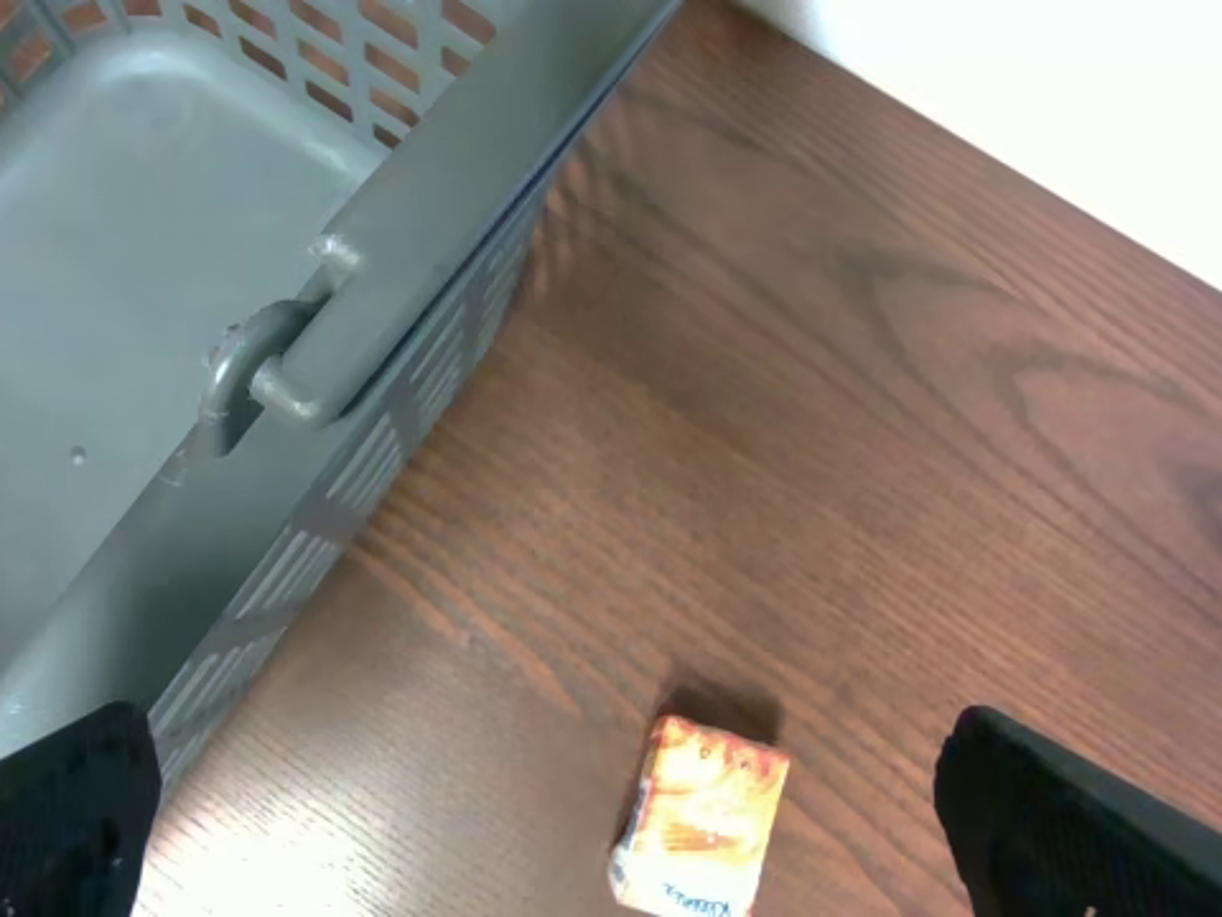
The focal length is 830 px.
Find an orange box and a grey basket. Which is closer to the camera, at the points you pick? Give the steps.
Orange box: at (691, 852), depth ≈ 32.2 cm
Grey basket: at (57, 480), depth ≈ 35.9 cm
Compare the depths: 32.2 < 35.9
Closer to the camera: orange box
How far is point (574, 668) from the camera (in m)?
0.364
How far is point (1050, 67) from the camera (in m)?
0.368
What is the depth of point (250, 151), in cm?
39.7
